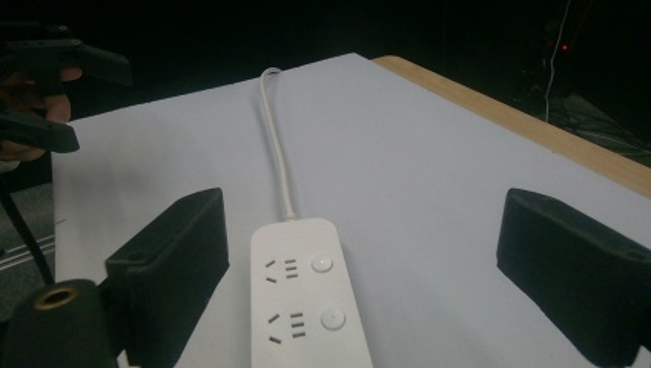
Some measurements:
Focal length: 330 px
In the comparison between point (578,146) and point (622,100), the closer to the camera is point (578,146).
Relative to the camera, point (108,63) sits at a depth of 29.6 cm.
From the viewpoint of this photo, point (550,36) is 168.2 cm away.
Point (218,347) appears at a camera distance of 22.4 cm.
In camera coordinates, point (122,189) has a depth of 34.7 cm.
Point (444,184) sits 35.2 cm from the camera.
